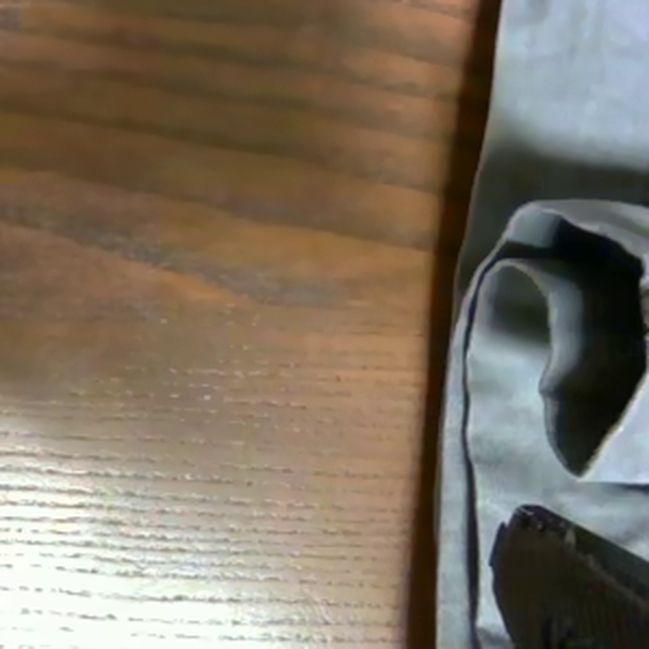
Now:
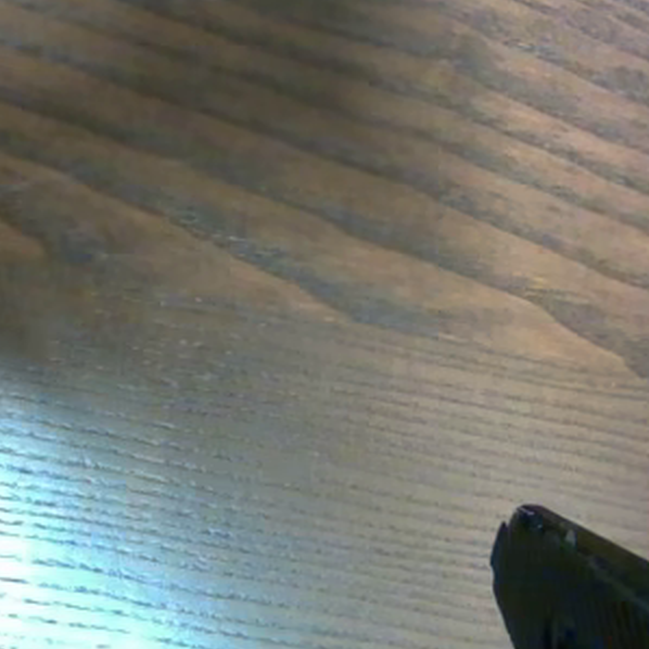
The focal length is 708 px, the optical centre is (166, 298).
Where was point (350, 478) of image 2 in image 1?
[281, 462]
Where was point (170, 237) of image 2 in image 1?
[55, 249]
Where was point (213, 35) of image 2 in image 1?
[66, 41]
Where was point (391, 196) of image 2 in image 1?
[276, 171]
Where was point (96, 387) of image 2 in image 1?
[5, 408]
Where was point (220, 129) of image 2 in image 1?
[88, 133]
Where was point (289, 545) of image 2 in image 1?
[229, 538]
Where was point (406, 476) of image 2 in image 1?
[339, 451]
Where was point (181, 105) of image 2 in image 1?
[44, 116]
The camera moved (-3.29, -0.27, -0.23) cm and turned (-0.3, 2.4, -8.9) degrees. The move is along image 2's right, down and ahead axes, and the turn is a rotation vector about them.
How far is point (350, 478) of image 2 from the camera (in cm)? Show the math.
Match in image 1: (281, 462)
Lens distortion: small
With the camera's turn undone = (281, 462) rotated by (0.3, -2.4, 8.9) degrees = (225, 471)
Parallax in x = 225 - 350 = -125 px
Pixels from centre = 225 - 166 = 59 px
Depth = (focal length * move right - pixels from centre * move ahead) / parallax = (708 * (-3.29) - 59 * (-0.23)) / (-125) = (-2329.32 - (-13.57)) / (-125) = -2315.75 / (-125) = 18.5 cm
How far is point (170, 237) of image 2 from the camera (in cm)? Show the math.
Match in image 1: (55, 249)
Lens distortion: small
With the camera's turn undone = (55, 249) rotated by (0.3, -2.4, 8.9) degrees = (34, 226)
Parallax in x = 34 - 170 = -136 px
Pixels from centre = 34 - 166 = -132 px
Depth = (focal length * move right - pixels from centre * move ahead) / parallax = (708 * (-3.29) - (-132) * (-0.23)) / (-136) = (-2329.32 - 30.36) / (-136) = -2359.68 / (-136) = 17.4 cm
